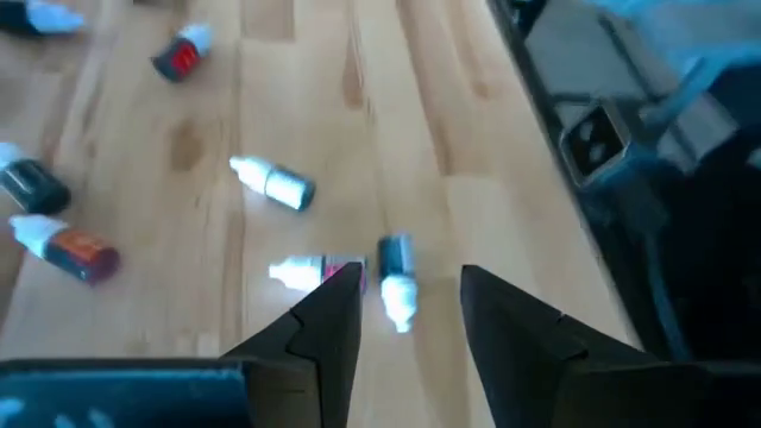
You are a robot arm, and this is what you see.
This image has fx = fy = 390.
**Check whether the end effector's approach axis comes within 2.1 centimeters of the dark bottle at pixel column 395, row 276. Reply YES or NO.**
NO.

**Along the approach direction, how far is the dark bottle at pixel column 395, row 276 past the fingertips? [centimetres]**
About 7.6 centimeters.

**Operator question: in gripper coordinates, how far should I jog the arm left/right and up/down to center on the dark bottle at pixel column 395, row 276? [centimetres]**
0.4 centimeters left; 3.9 centimeters down.

